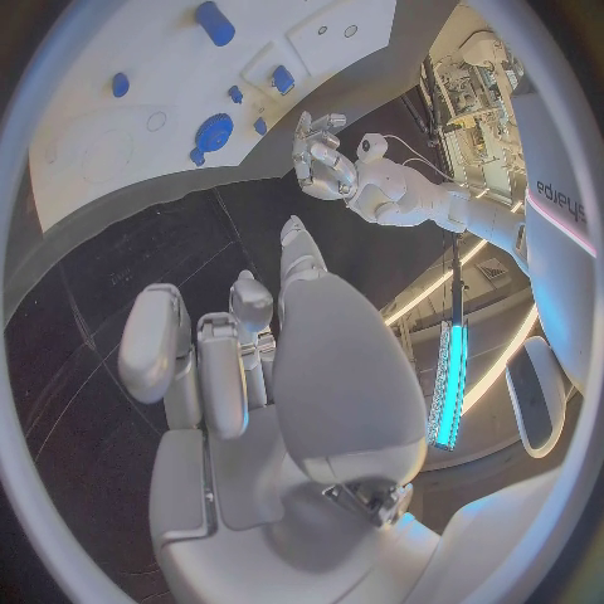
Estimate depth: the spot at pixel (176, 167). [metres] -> 0.207 metres
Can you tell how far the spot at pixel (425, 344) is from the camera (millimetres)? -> 2519 millimetres
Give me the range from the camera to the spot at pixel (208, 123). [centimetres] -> 16.8 centimetres
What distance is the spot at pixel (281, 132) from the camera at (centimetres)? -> 34.0 centimetres
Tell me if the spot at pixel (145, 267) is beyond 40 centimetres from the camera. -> yes
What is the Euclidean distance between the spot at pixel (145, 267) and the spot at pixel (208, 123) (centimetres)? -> 68.6 centimetres
